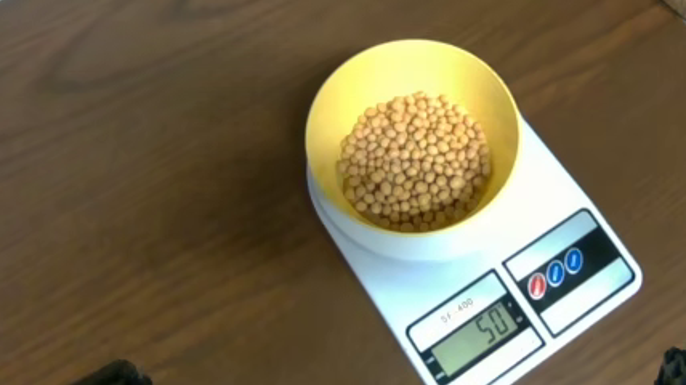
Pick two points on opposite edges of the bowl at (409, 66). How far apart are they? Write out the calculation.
Physical span ≈ 13.0 cm
Edge pixels: (383, 255), (436, 41)
Span in the image = √((436 − 383)² + (255 − 41)²) = 220 px
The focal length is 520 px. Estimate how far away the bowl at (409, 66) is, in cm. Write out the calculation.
Distance = focal length × physical span ÷ span in the image = 520 × 13.0 ÷ 220 = 30.7 cm
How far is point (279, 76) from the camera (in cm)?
40.2
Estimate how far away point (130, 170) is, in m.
0.379
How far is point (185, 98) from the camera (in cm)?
39.7
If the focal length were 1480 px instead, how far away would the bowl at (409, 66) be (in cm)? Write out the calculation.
Distance = focal length × physical span ÷ span in the image = 1480 × 13.0 ÷ 220 = 87.5 cm
